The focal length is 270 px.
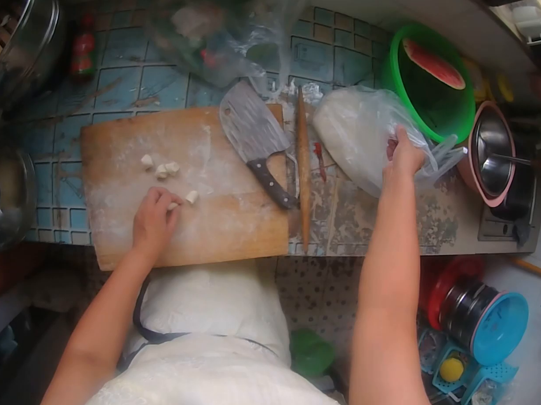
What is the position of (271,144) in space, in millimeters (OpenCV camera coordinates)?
(3, -106, 491)

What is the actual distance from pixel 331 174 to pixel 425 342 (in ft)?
4.610

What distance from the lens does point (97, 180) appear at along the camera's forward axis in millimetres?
441

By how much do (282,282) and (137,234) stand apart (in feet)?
3.616

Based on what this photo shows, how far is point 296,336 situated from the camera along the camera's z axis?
1467 millimetres

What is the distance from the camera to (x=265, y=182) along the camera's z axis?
1.607 ft

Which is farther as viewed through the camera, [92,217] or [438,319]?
[438,319]

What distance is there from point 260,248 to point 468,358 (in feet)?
5.396

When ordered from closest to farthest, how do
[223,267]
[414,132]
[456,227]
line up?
[414,132] < [223,267] < [456,227]

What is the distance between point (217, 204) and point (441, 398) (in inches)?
63.46

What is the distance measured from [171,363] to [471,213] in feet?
2.931

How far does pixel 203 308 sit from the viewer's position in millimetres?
425

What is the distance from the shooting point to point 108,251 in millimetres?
460

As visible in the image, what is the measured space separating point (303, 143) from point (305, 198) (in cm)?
11.1

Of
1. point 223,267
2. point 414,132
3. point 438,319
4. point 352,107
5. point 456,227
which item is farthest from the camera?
point 438,319

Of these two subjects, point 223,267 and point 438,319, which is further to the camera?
point 438,319

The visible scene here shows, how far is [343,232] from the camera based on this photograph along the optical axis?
0.593m

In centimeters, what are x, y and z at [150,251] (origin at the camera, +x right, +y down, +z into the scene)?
(-19.7, 7.8, 40.9)

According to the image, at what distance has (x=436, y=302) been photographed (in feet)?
3.573

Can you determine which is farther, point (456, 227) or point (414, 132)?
point (456, 227)

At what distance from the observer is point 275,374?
23.1 centimetres

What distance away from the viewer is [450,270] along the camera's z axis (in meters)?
1.070

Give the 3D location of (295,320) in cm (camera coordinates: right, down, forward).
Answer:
(15.2, 67.9, 146.3)
